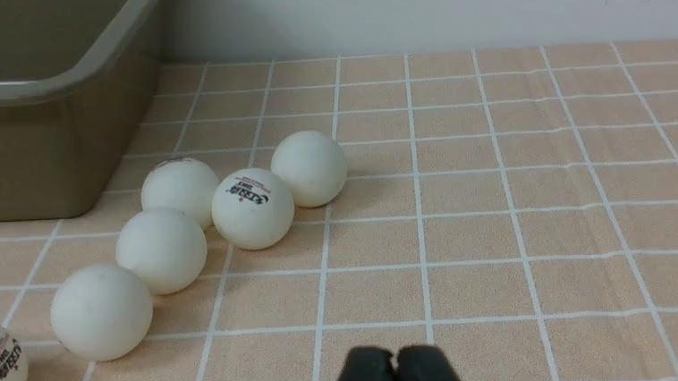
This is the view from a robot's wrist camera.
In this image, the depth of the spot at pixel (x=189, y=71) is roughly 576 mm.
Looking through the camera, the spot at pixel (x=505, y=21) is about 558 mm away.
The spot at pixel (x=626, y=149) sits 446 mm from the camera.
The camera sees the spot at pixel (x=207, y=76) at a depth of 565 mm.
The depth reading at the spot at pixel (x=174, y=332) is 357 mm.
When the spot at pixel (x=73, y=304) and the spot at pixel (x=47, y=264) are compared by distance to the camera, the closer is the spot at pixel (x=73, y=304).
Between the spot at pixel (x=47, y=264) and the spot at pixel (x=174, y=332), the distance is 89 mm.
